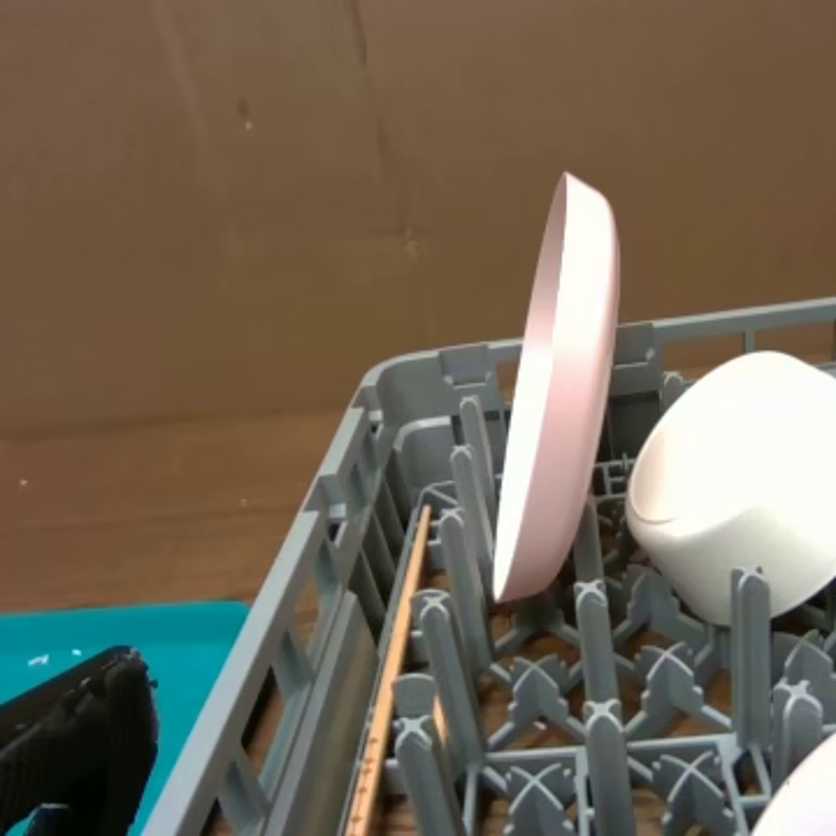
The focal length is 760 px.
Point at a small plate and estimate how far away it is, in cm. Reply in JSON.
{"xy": [574, 293], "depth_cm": 24.5}
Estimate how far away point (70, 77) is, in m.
0.562
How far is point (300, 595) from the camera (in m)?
0.287
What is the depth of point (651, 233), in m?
0.575
